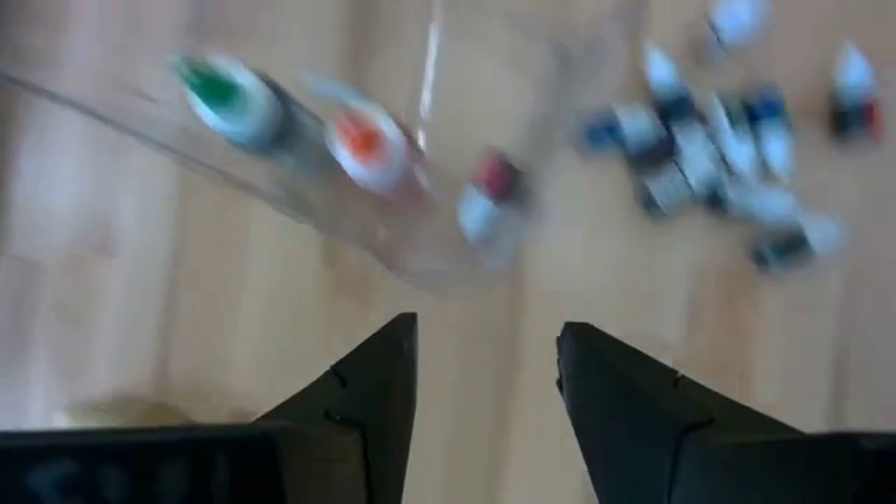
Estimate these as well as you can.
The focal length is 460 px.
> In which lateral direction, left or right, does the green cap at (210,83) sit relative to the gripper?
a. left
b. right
a
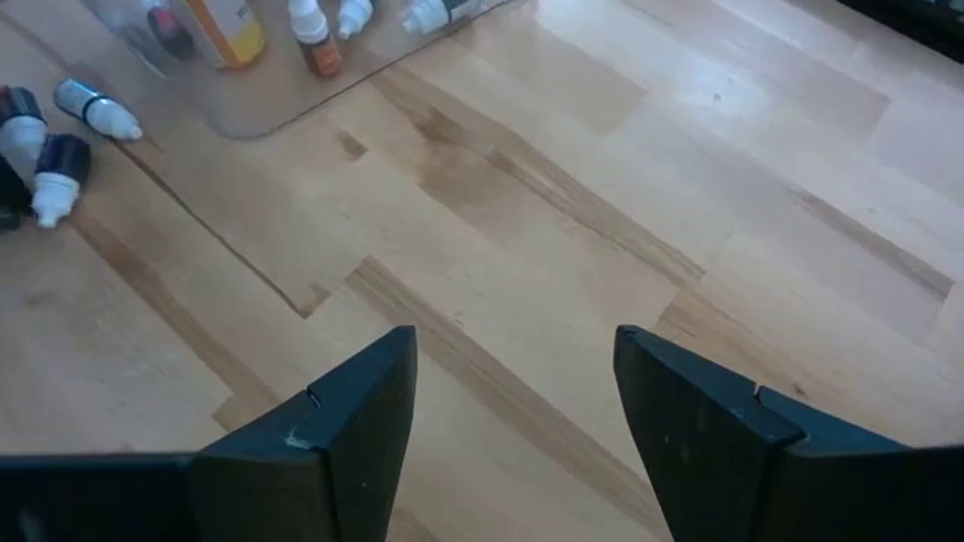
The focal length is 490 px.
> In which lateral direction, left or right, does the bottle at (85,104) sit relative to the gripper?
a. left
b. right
a
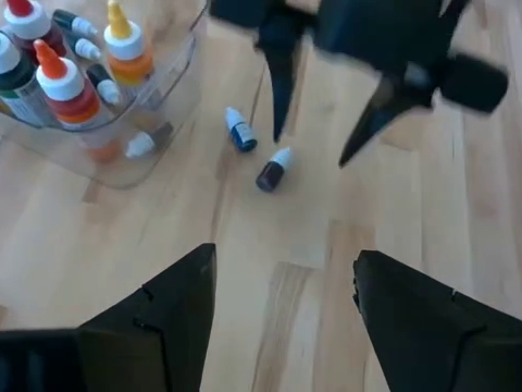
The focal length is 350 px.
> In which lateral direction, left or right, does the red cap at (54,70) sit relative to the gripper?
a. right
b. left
b
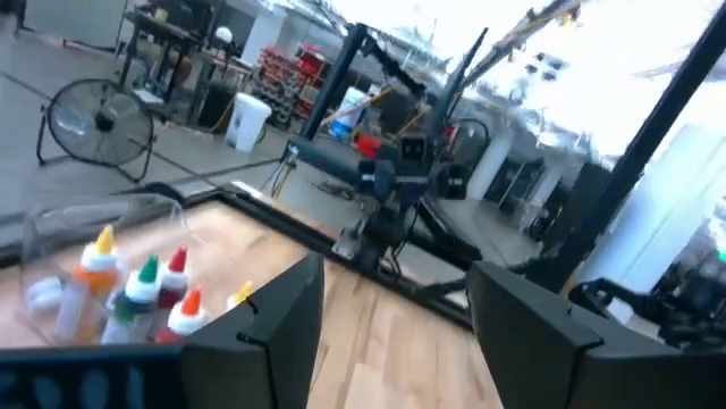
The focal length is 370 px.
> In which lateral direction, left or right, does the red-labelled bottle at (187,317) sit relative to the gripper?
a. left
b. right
a
